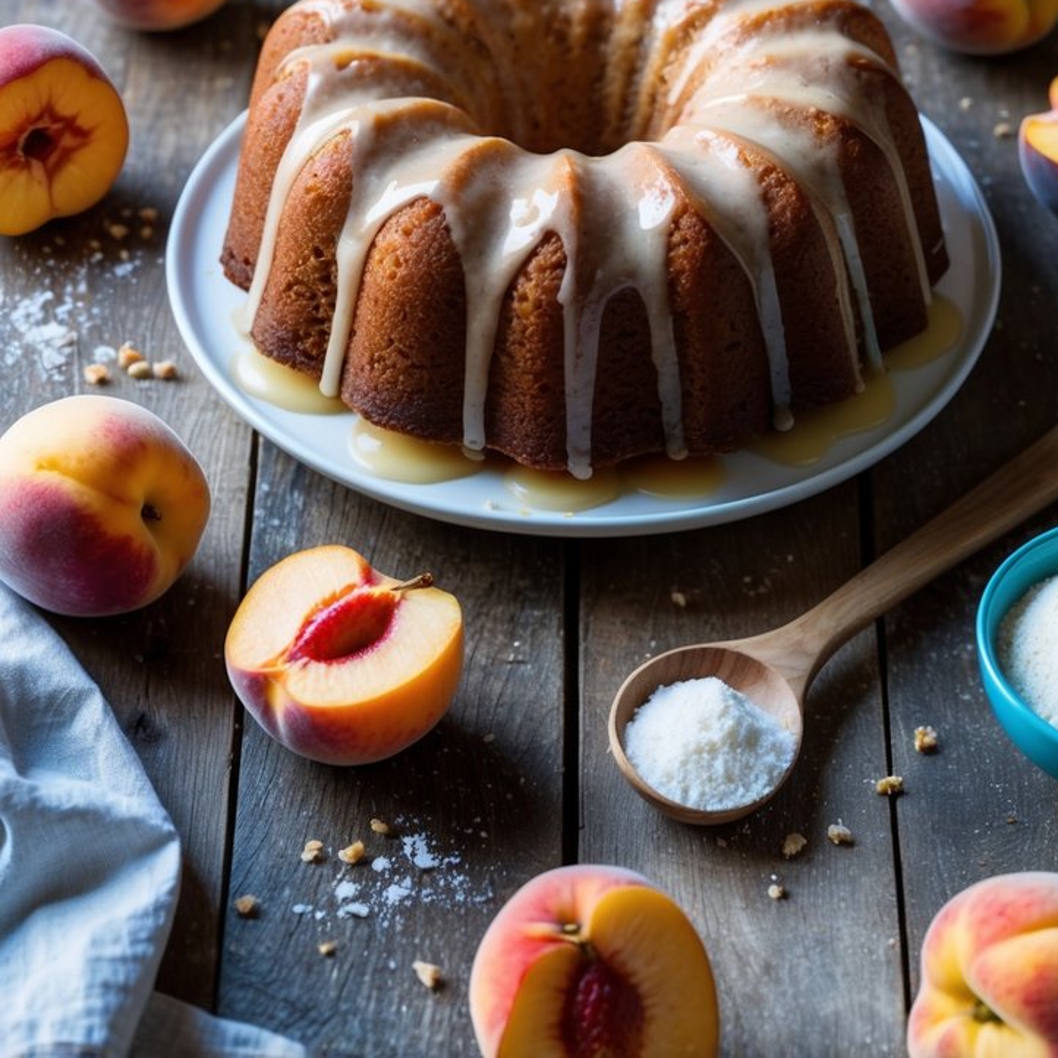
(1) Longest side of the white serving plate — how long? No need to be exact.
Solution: 257 millimeters
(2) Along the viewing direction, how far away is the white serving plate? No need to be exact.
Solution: 1065 millimeters
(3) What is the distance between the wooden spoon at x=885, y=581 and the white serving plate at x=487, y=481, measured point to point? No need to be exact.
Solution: 135 millimeters
